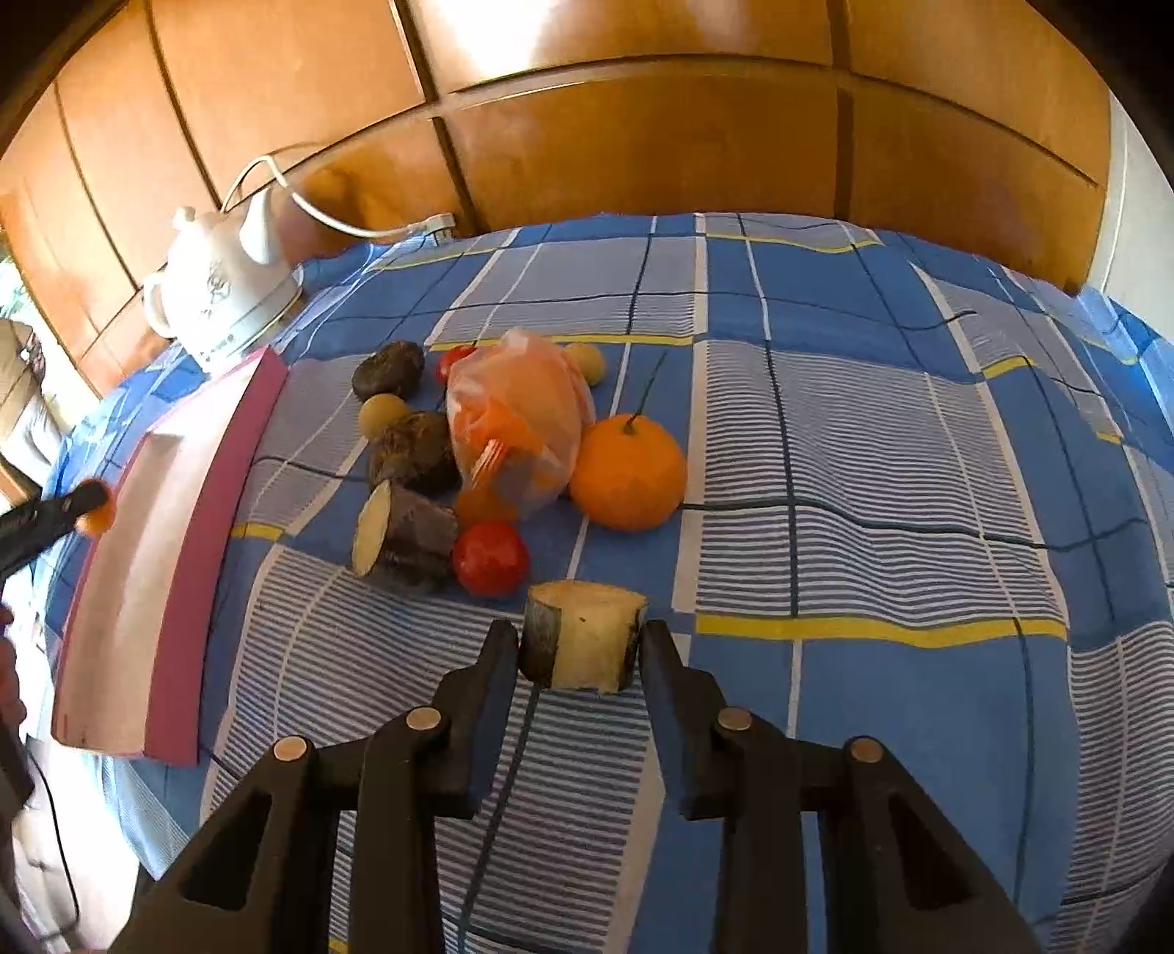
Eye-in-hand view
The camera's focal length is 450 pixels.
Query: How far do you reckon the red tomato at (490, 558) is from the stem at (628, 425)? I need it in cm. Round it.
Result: 6 cm
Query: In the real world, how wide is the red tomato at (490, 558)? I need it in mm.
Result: 26 mm
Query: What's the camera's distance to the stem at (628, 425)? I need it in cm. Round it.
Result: 15 cm
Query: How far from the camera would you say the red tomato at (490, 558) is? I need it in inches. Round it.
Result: 6 in
